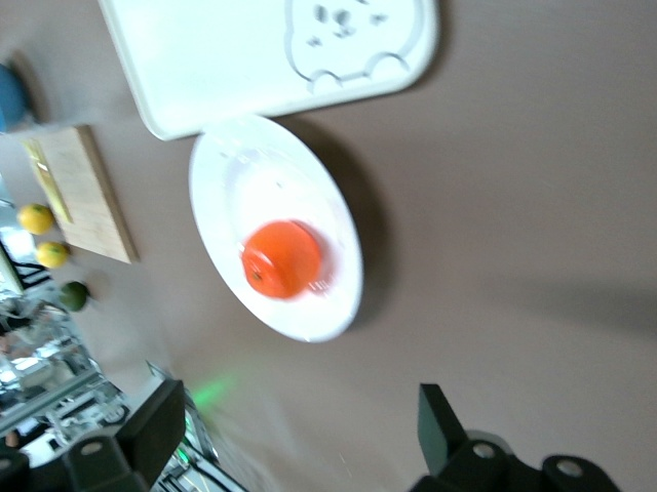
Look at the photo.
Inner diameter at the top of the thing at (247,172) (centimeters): 20.8
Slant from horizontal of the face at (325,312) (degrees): 25
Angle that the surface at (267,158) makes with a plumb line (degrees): 68
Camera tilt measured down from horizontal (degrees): 42
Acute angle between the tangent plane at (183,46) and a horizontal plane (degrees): 1
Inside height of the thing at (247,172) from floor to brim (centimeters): 2.6
